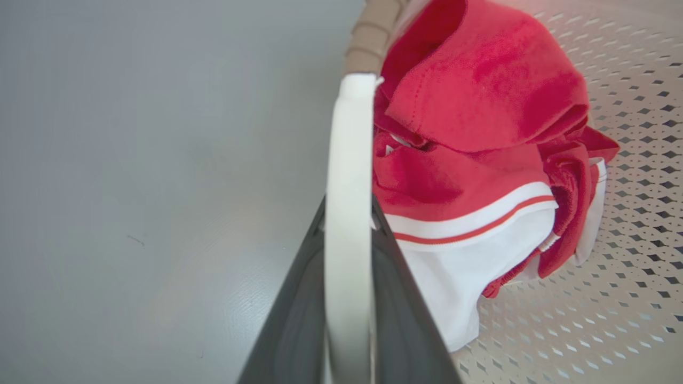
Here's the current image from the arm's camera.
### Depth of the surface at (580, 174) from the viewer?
17.6 centimetres

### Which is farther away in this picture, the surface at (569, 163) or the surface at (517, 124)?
the surface at (569, 163)

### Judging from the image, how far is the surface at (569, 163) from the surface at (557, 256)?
7.7 centimetres

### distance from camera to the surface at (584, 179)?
17.5 centimetres

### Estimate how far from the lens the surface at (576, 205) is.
18.0 centimetres

